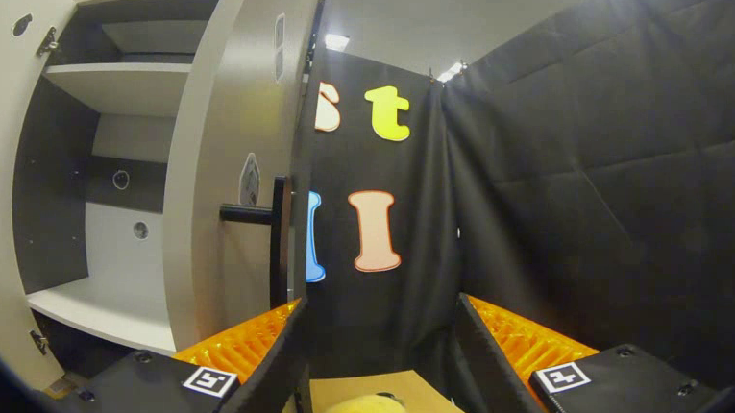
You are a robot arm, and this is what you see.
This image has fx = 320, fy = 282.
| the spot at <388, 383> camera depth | 898 mm. |
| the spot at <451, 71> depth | 1357 mm. |
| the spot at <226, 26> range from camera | 125 mm. |
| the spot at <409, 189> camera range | 1088 mm. |
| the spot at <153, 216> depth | 553 mm. |
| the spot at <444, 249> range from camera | 1070 mm. |
